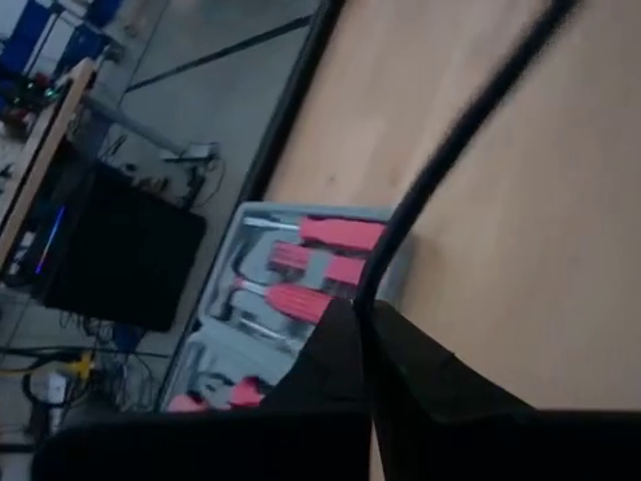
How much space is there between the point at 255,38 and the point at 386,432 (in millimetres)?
2999

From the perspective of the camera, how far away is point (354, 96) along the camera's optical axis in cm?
40.5

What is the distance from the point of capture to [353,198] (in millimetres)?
355

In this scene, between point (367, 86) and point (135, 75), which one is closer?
point (367, 86)

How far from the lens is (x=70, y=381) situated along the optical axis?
225.0 cm

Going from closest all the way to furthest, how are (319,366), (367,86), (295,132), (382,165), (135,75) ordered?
(319,366) < (382,165) < (367,86) < (295,132) < (135,75)

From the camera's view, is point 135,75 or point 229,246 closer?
point 229,246

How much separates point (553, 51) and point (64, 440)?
0.32m

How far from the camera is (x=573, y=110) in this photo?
25.0 centimetres

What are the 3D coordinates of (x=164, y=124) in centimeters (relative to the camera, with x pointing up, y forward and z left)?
(89.5, 335.8, 120.4)

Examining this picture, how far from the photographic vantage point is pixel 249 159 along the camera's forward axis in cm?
224.0

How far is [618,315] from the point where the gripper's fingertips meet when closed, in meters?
0.16

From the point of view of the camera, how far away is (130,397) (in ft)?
7.10

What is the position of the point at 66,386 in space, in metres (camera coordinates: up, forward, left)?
(-0.761, 2.236, 1.323)

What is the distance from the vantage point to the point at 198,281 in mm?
2133

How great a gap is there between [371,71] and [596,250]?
0.26m

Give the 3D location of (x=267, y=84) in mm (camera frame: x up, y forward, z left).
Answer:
(863, 2403, 292)

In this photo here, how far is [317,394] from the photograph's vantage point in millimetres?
60

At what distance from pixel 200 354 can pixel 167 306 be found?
1.85 metres

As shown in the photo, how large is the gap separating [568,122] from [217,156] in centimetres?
242.4

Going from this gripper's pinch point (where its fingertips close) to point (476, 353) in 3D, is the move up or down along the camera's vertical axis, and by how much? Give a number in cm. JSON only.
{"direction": "down", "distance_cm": 4.3}

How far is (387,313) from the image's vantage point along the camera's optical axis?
0.310 feet

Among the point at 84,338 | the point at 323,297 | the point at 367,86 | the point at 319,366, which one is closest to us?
the point at 319,366

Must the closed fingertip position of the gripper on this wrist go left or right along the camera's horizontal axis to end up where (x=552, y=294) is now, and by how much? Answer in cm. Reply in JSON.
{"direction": "right", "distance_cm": 11.0}

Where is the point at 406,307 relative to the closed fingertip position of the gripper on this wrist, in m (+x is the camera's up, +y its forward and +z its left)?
(-0.024, 0.173, -0.045)

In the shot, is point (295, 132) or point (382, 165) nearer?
point (382, 165)

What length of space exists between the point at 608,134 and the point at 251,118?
230.1 cm
